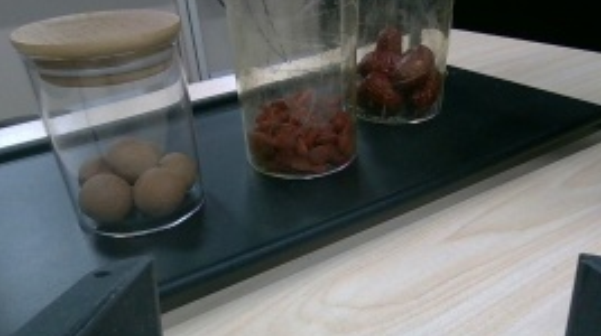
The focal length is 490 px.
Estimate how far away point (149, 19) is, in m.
0.209
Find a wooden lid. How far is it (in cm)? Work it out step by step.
Pixel: (104, 34)
Endpoints: (14, 43), (177, 25)
Apparent size = √((177 - 14)² + (43 - 25)²) = 164 px
Real size ≈ 6.1 cm
Depth = focal length · real size / apparent size = 490 · 6.1 / 164 = 18.2 cm
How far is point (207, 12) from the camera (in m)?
1.562
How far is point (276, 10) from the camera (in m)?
0.221
